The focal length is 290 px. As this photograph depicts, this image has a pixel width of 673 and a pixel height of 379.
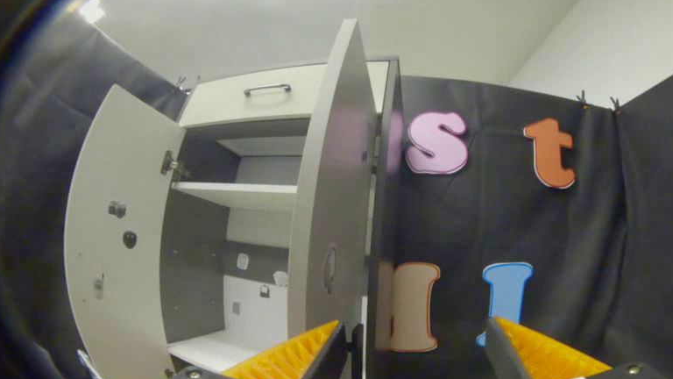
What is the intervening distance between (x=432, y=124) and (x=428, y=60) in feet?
4.359

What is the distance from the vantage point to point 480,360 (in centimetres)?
59.4

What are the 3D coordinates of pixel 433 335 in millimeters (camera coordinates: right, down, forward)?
(248, 469, 659)

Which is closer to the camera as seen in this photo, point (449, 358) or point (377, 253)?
point (377, 253)

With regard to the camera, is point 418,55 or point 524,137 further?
point 418,55

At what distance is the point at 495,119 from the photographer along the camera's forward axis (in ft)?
2.583

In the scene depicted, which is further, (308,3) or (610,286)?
(308,3)

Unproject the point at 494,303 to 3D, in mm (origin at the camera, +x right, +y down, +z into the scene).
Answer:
(423, 366, 629)

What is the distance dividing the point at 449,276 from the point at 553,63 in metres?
1.577

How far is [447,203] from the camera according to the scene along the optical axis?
2.448 ft

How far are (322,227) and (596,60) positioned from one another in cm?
150.2

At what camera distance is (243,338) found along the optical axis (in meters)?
0.786

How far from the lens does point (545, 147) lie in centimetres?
69.9

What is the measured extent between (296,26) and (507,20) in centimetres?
137.0

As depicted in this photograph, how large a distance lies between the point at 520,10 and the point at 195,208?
1.938 m

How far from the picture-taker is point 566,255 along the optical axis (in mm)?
589

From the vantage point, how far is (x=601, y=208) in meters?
0.567

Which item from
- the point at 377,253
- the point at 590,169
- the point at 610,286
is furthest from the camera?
the point at 590,169

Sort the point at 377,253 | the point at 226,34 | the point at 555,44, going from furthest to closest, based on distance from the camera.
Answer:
the point at 226,34 → the point at 555,44 → the point at 377,253

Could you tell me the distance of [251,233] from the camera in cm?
87.6

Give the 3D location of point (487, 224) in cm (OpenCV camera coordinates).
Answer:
(41.7, 10.9, 69.4)

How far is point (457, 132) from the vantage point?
31.46 inches

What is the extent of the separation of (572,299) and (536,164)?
489mm
